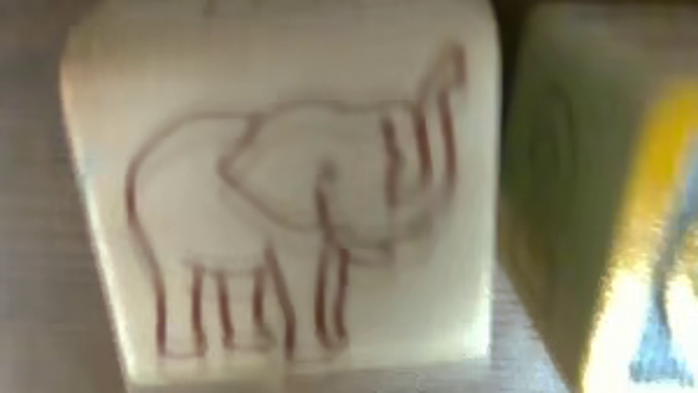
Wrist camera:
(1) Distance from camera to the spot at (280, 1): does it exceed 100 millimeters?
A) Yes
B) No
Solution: B)
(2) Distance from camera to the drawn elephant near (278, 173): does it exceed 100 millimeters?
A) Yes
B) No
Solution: B)
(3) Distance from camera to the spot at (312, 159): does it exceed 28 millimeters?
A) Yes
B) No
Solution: A)
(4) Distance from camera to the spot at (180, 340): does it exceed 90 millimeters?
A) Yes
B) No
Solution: B)
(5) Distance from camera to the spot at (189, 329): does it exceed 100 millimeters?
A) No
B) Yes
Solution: A)
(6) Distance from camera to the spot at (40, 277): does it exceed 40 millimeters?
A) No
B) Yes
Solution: B)
